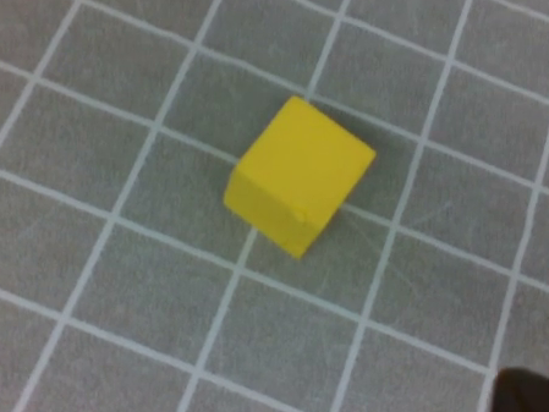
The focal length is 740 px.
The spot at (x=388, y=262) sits 0.27 metres from the camera.
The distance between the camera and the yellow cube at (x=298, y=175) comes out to 0.23 metres.
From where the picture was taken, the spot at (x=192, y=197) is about 0.26 metres away.
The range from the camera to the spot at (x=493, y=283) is 0.27 metres.
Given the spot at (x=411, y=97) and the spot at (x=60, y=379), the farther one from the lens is the spot at (x=411, y=97).
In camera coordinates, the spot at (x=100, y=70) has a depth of 0.27 metres.
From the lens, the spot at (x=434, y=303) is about 0.26 metres away.
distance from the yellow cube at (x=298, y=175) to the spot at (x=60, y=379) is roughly 0.10 metres
